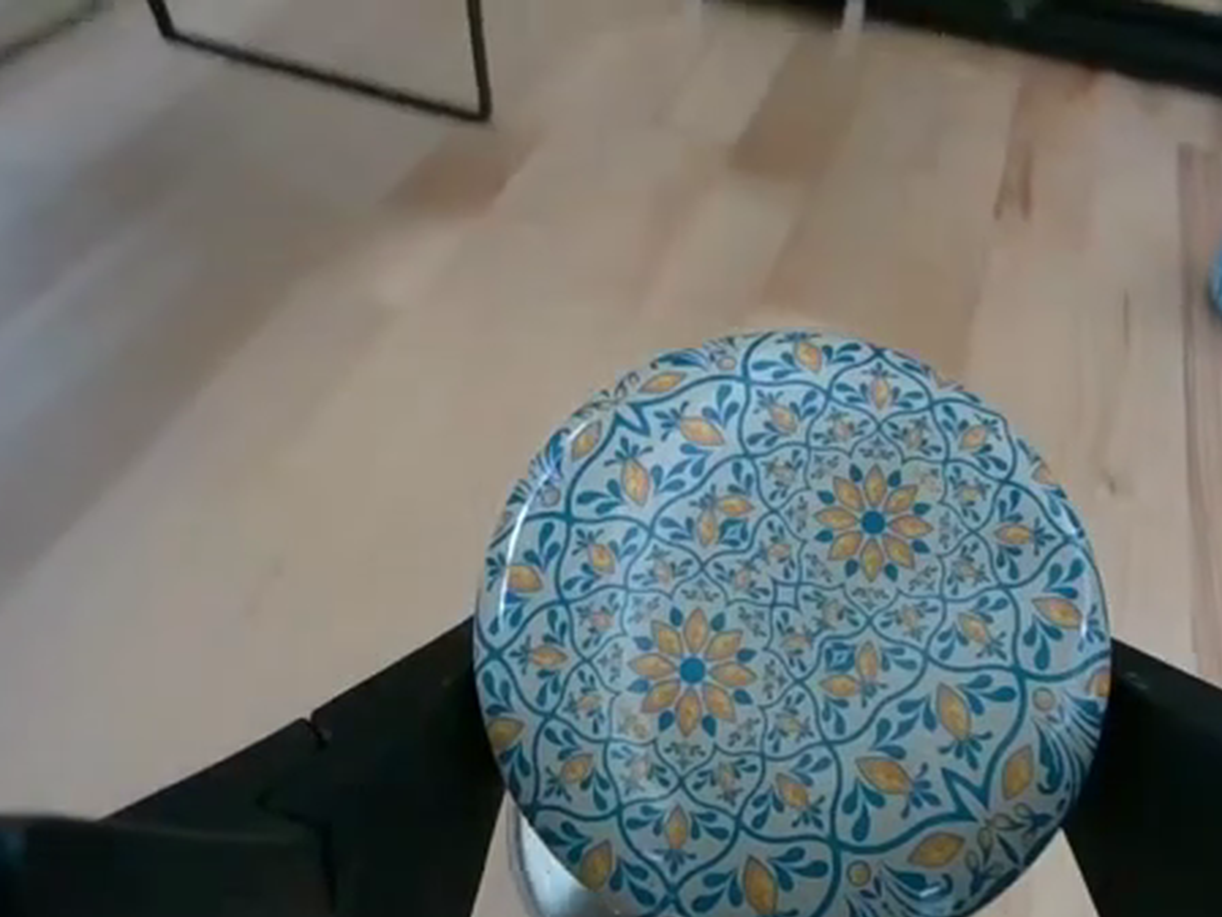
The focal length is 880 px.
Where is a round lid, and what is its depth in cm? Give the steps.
Location: (796, 640)
Edge pixels: (474, 647), (1109, 647)
Apparent size = 1109 − 474 = 635 px
Physical size ≈ 6.0 cm
Depth = focal length × physical size / apparent size = 880 × 6.0 / 635 = 8.3 cm
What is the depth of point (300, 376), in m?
0.35
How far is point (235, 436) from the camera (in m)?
0.33
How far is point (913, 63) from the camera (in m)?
0.54
